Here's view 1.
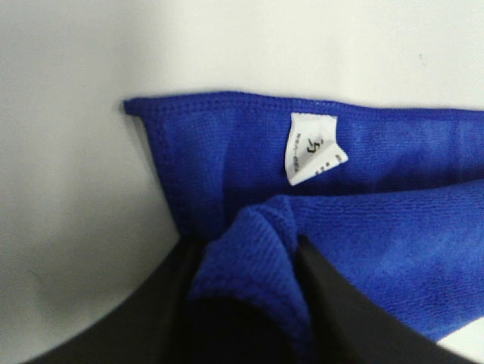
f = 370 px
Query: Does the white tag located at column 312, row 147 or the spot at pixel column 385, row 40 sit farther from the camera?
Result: the spot at pixel column 385, row 40
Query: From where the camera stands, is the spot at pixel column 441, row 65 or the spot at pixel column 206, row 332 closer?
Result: the spot at pixel column 206, row 332
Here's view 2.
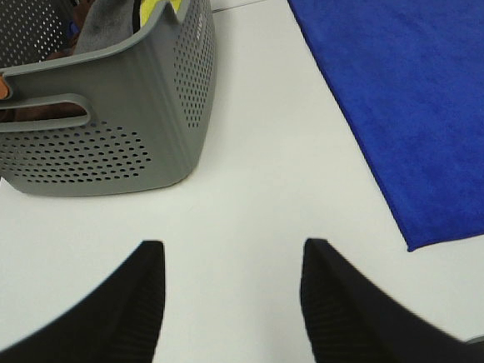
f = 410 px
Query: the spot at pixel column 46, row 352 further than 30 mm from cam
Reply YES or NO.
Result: YES
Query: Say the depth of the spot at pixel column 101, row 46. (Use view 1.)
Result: 106 mm
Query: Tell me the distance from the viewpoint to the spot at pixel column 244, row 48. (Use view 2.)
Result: 615 mm
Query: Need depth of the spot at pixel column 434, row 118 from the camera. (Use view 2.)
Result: 473 mm
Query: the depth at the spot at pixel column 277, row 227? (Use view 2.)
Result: 421 mm
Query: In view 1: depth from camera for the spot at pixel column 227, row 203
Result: 124 mm
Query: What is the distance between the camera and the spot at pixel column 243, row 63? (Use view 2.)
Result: 594 mm
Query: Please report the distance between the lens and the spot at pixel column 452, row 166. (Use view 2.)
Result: 432 mm
